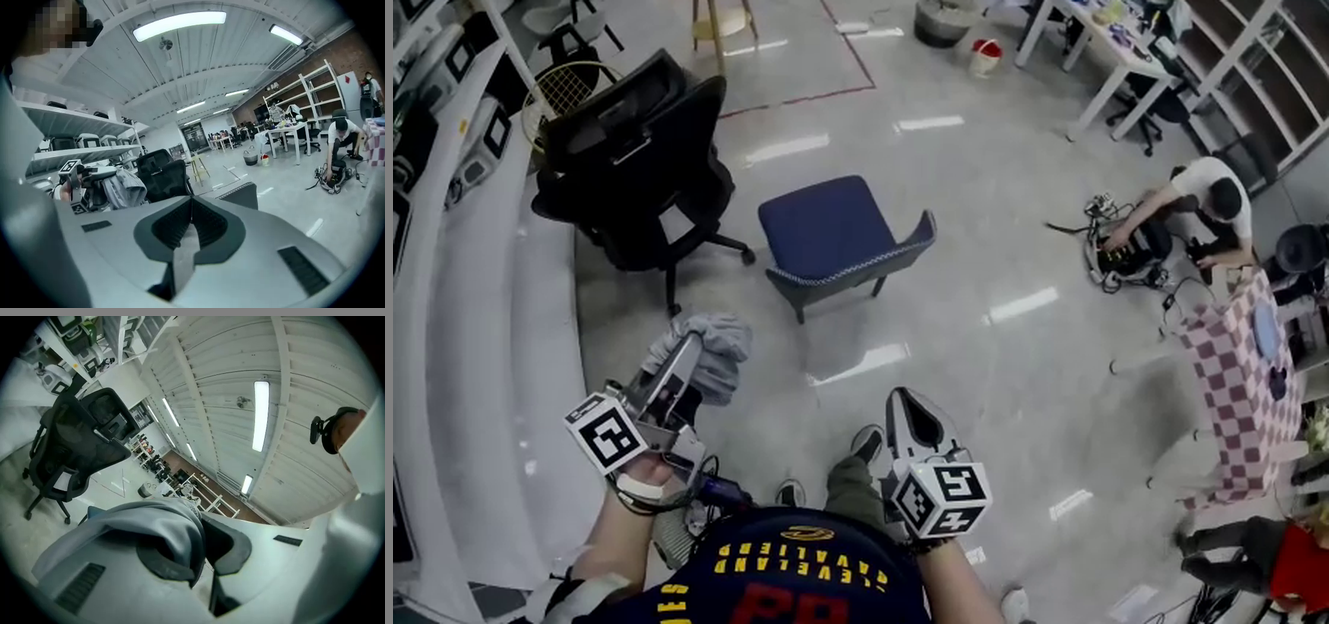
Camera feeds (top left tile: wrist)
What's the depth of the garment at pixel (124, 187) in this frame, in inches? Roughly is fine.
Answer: 9 inches.
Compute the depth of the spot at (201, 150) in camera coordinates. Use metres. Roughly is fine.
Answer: 5.24 metres.
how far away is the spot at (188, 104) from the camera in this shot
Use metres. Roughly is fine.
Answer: 4.28 metres.
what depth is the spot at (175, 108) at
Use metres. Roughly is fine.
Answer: 4.24 metres.
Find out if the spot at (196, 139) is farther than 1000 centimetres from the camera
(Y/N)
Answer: N.
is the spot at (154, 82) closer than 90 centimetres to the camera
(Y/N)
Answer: N.
